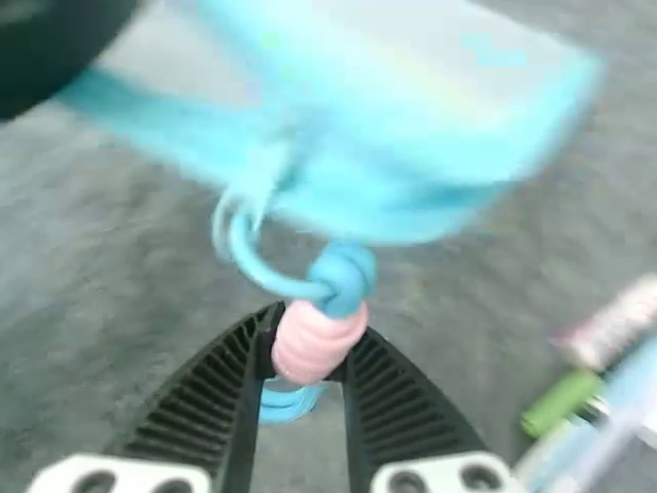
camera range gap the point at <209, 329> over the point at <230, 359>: 0.108 metres
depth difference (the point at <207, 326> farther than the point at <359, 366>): 0.107 metres
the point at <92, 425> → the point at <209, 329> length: 0.061 metres
